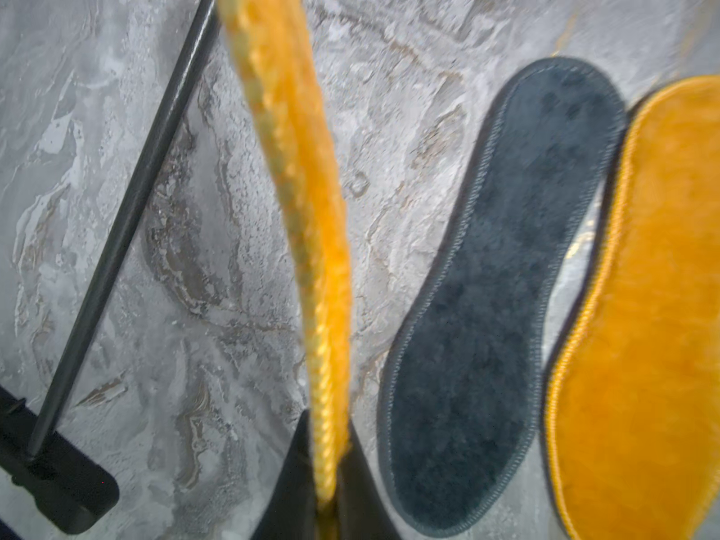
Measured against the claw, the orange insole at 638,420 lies right.
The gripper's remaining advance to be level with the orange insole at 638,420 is 0.04 metres.
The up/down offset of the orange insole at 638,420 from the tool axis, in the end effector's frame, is 0.05 metres down.
